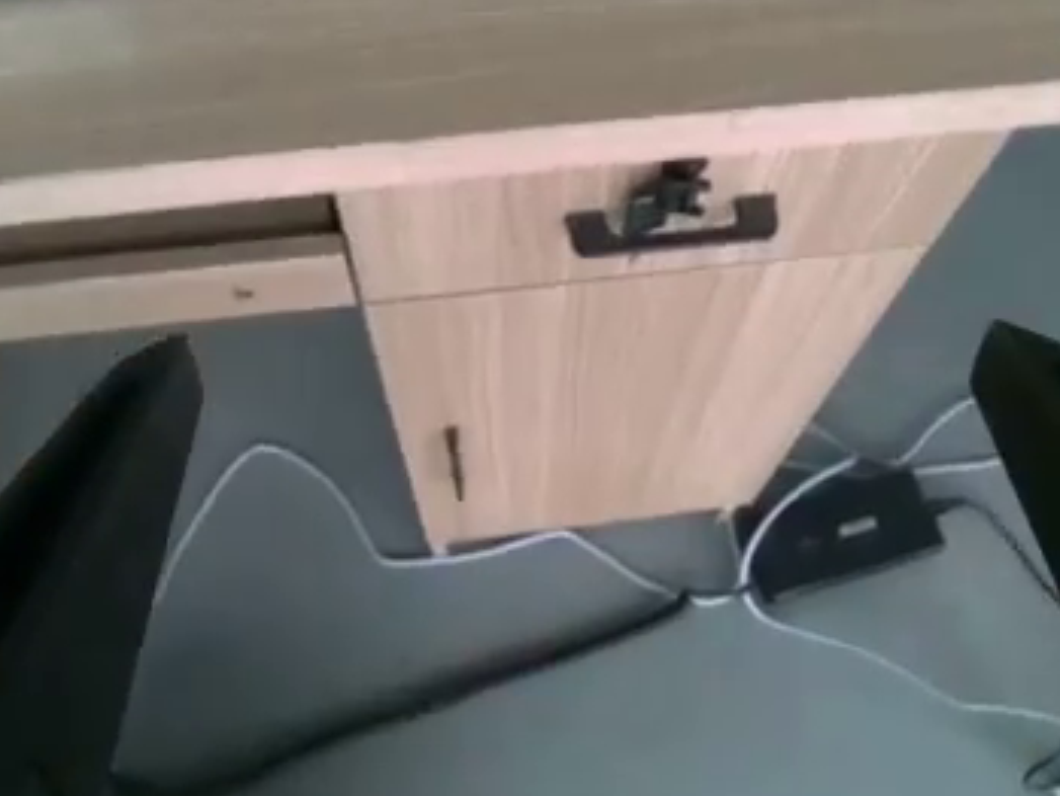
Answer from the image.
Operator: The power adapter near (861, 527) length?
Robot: 202 millimetres.
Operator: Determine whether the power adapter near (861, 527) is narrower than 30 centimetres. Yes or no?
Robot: Yes.
